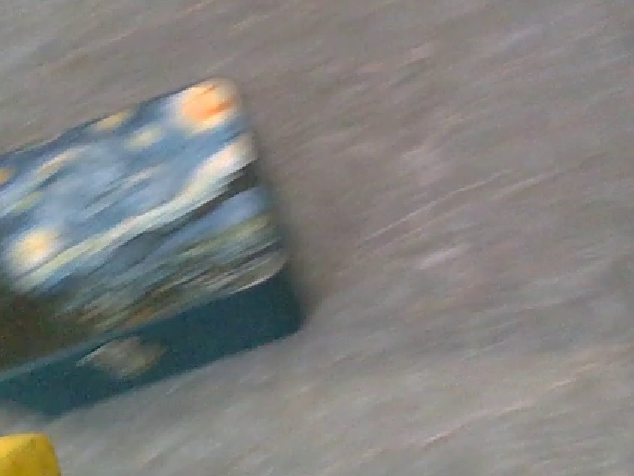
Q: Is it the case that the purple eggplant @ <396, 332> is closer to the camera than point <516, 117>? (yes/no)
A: purple eggplant not found
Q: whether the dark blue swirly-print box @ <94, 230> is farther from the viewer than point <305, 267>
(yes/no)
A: no
